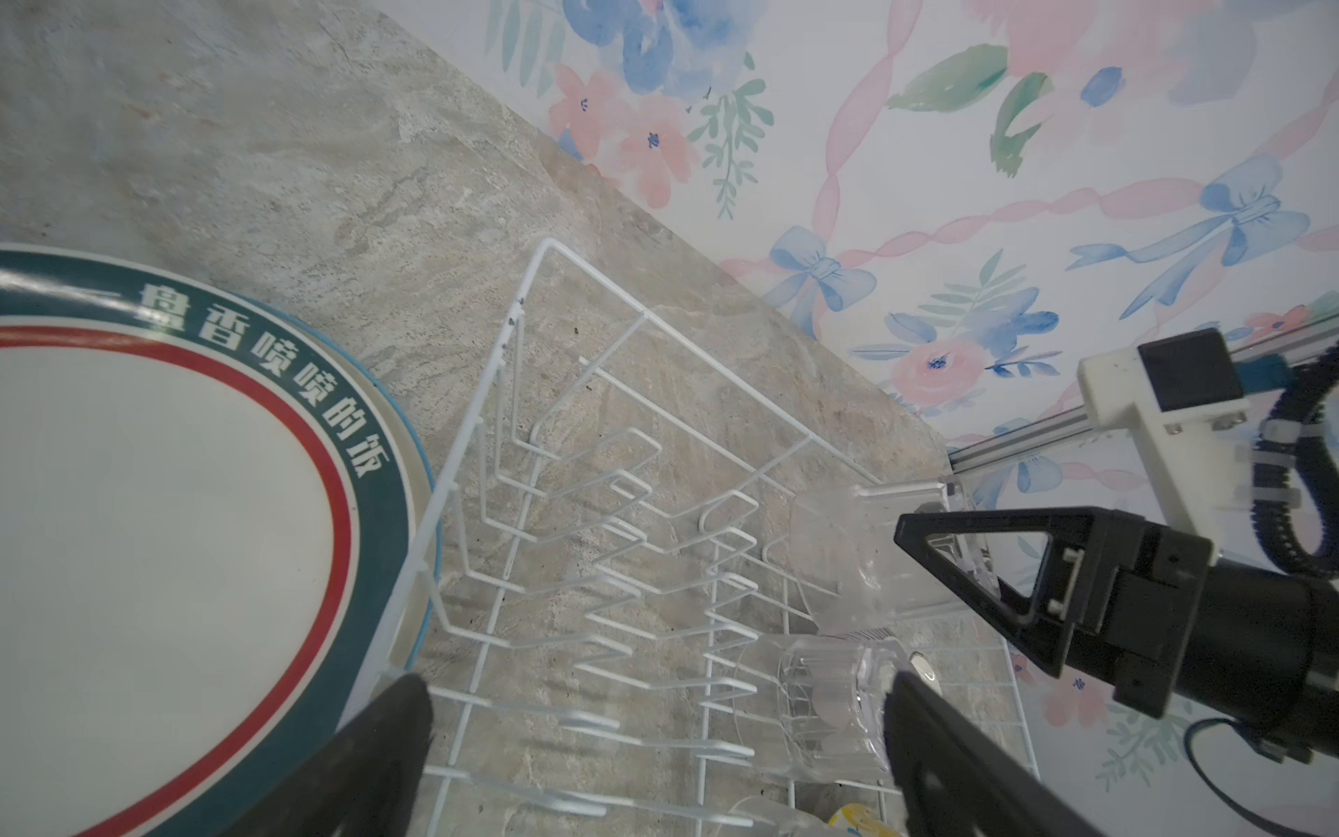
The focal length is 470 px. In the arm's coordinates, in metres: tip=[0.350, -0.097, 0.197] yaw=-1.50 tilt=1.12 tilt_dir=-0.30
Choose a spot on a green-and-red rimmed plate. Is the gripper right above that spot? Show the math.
Green-and-red rimmed plate: at (145, 522)
Where the gripper would land: (416, 718)
Error right in the image ≈ -0.112 m
Error up in the image ≈ 0.056 m
Image right, in the arm's axes = (cos(yaw), sin(yaw)) = (cos(-1.50), sin(-1.50)) = (0.071, -0.997)
Image up, in the arm's axes = (-sin(yaw), cos(yaw)) = (0.997, 0.071)
Move = error right * image right + error up * image up = -0.112 * (0.071, -0.997) + 0.056 * (0.997, 0.071) = (0.048, 0.116) m
New position = tip + move = (0.350, -0.097) + (0.048, 0.116) = (0.398, 0.019) m
Length of the move = sqrt(0.048^2 + 0.116^2) = 0.126 m
Lined up (within 0.02 m)? 0.126 >= 0.02, so no
